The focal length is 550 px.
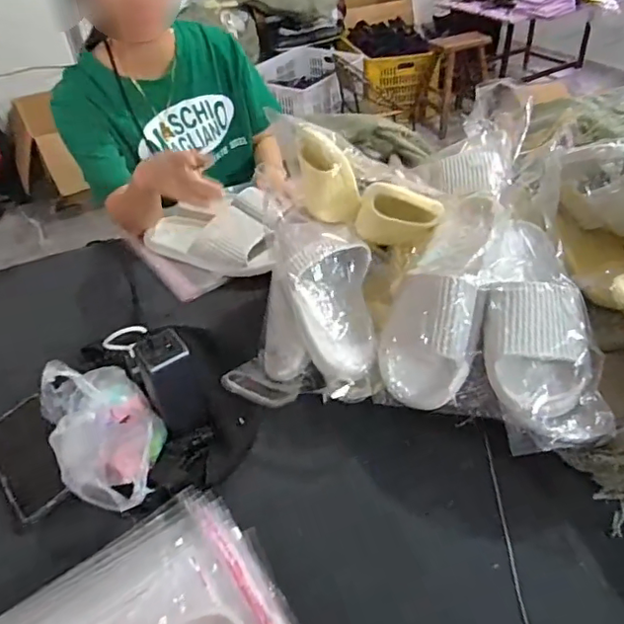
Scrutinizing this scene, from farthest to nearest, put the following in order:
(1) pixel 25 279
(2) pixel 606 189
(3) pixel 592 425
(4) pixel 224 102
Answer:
(4) pixel 224 102 > (1) pixel 25 279 > (2) pixel 606 189 > (3) pixel 592 425

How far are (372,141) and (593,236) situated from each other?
0.99 m

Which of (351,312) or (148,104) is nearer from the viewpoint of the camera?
(351,312)

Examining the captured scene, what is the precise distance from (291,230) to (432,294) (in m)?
0.23

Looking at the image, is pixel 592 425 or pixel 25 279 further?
pixel 25 279

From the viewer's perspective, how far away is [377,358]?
65.0 centimetres

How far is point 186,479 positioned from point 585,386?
1.409 ft

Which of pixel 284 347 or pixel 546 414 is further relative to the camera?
pixel 284 347

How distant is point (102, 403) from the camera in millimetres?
671

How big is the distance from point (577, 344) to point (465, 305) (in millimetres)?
118

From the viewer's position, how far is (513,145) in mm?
848

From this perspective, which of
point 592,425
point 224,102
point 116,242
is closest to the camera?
point 592,425

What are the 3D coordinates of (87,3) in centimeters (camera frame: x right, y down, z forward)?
(-39.1, -53.8, 94.2)

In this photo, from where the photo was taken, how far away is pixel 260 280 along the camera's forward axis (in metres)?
0.85

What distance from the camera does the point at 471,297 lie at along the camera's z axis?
1.911ft

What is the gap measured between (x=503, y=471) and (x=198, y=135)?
88.9cm

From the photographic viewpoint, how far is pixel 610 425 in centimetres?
52.2

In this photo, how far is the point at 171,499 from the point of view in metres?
0.58

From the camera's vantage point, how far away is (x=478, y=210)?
68.3 centimetres

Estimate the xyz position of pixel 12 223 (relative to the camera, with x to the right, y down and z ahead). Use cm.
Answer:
(-134.7, -40.3, 253.0)

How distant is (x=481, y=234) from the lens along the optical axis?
0.67m

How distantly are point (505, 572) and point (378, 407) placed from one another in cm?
20.1

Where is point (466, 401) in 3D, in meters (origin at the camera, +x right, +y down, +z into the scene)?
(0.162, 0.093, 0.574)
